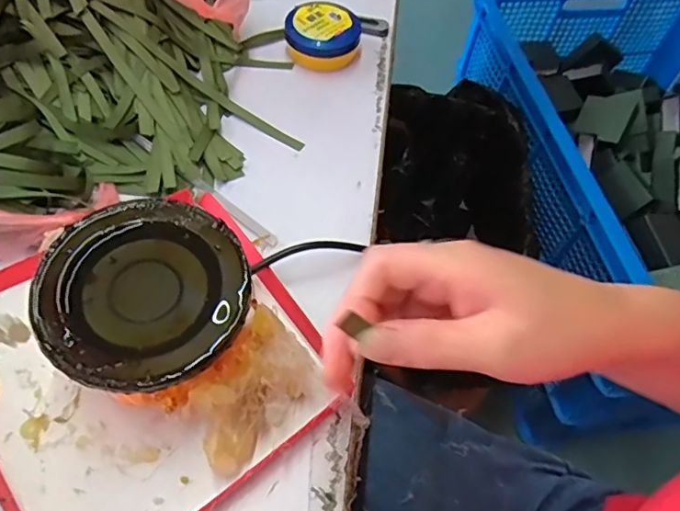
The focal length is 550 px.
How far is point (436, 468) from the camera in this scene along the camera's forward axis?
47.4 centimetres

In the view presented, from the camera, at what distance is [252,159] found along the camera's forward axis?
466mm

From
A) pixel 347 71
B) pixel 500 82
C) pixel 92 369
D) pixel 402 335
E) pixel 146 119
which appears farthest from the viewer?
pixel 500 82

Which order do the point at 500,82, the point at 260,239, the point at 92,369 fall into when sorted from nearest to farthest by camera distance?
the point at 92,369
the point at 260,239
the point at 500,82

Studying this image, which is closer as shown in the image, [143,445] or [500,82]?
[143,445]

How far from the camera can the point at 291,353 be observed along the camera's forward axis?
1.093ft

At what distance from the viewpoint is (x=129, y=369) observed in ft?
0.913

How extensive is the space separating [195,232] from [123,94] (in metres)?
0.215

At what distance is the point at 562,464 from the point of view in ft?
1.652

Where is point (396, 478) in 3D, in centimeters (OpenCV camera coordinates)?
(4.9, 19.4, 48.2)

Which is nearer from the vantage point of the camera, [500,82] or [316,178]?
[316,178]

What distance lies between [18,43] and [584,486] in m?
0.618

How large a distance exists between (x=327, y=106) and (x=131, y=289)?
0.898 ft

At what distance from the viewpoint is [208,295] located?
0.312 m

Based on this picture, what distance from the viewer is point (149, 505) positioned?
314 millimetres

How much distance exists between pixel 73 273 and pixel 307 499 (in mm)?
189

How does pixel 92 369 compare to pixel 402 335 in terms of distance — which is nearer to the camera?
pixel 402 335

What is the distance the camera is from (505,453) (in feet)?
1.620

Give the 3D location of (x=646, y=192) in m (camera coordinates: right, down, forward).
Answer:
(0.511, -0.105, 0.925)

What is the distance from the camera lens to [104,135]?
1.475 feet

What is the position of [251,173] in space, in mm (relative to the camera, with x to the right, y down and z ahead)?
(-75, -69, 461)

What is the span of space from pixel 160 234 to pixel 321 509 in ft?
0.619

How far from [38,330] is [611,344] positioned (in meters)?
0.281
